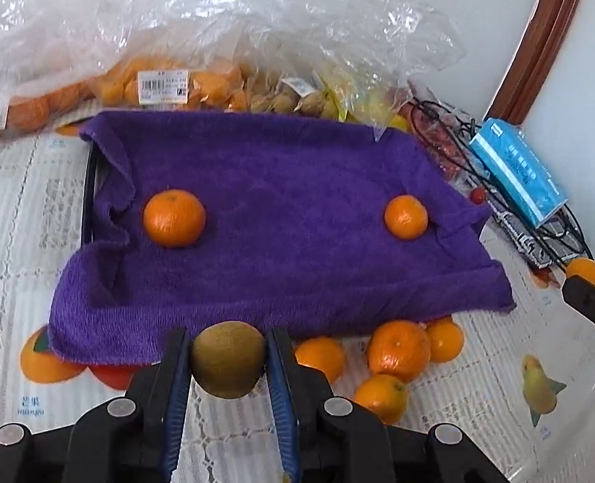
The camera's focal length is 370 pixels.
| point (216, 177) distance from viewpoint | 31.0 cm. |
| lens-to-point (422, 456) distance | 6.6 cm. |
| sensor-to-point (118, 424) distance | 6.2 cm. |
| sensor-to-point (286, 301) distance | 21.1 cm. |
| distance point (216, 177) to point (286, 301) | 14.8 cm. |
| point (281, 41) depth | 33.6 cm. |
